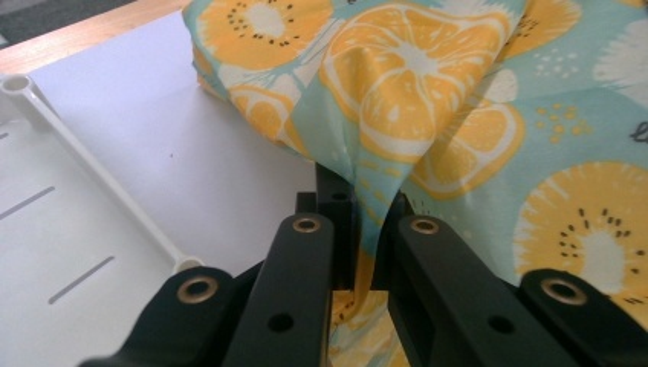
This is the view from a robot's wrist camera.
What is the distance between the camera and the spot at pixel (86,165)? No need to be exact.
Somewhere near 8 in.
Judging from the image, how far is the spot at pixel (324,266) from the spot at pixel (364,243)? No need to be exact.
Approximately 1 in.
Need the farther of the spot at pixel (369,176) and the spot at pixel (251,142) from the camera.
The spot at pixel (251,142) is further away.
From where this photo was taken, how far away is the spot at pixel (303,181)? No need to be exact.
Its depth is about 10 in.
